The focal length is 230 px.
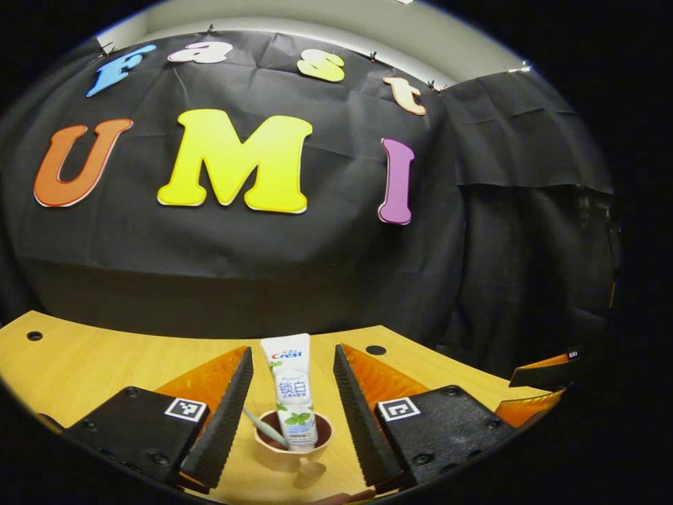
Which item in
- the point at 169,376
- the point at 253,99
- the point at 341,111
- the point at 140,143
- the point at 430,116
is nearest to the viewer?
the point at 169,376

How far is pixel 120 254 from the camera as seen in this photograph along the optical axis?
1.009 feet

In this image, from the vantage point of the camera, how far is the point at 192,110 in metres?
0.367

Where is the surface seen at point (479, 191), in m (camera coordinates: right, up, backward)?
(0.693, 0.318, -0.855)

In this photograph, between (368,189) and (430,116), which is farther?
(430,116)

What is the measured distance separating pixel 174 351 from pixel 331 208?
1.812 ft

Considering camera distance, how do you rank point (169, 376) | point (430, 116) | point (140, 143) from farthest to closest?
point (430, 116)
point (140, 143)
point (169, 376)

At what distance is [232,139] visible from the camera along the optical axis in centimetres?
44.0

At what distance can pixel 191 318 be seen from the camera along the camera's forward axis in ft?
1.341

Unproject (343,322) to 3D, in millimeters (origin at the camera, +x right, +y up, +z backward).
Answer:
(27, -234, -632)

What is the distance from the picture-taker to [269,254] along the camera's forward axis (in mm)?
498

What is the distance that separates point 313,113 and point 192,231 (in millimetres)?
524

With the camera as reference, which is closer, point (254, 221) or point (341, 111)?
point (254, 221)

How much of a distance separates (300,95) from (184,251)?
62.8cm

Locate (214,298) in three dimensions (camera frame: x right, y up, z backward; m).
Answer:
(-0.273, -0.120, -0.437)

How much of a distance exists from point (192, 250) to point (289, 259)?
23.2cm

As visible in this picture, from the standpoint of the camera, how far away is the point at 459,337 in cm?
88.8

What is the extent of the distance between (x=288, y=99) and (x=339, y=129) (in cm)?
19.3

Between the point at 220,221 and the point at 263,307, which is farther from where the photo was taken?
the point at 263,307

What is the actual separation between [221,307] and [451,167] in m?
1.096

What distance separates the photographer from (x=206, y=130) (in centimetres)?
40.0

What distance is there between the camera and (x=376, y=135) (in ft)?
2.158

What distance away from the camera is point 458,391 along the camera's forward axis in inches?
2.58
